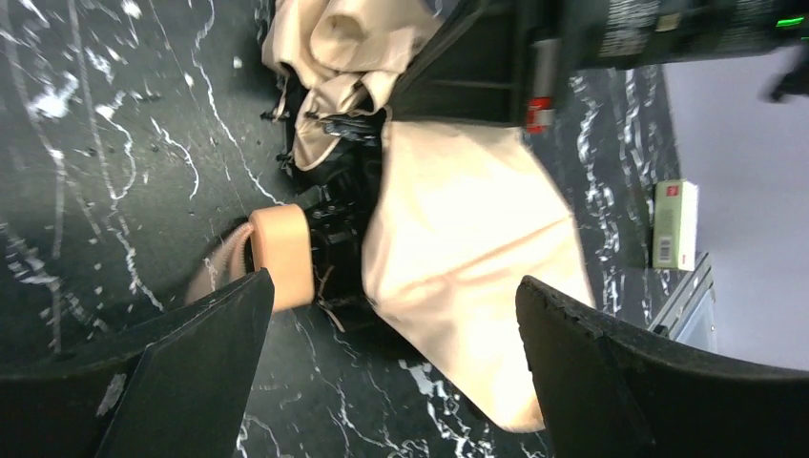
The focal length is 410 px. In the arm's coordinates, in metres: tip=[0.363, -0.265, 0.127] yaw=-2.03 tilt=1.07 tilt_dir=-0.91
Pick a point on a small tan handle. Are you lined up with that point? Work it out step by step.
Small tan handle: pixel (279, 238)
Going straight down, the gripper lands at: (305, 272)
Error right in the image: about -0.014 m
Error up in the image: about 0.017 m
Image right, in the arm's axes = (cos(yaw), sin(yaw)) = (cos(-2.03), sin(-2.03)) = (-0.443, -0.896)
Image up, in the arm's axes = (-sin(yaw), cos(yaw)) = (0.896, -0.443)
Move = error right * image right + error up * image up = -0.014 * (-0.443, -0.896) + 0.017 * (0.896, -0.443) = (0.021, 0.005) m
New position = tip + move = (0.363, -0.265) + (0.021, 0.005) = (0.384, -0.260) m
Distance to move = sqrt(0.021^2 + 0.005^2) = 0.022 m
Lined up (within 0.02 m)? 0.022 >= 0.02, so no
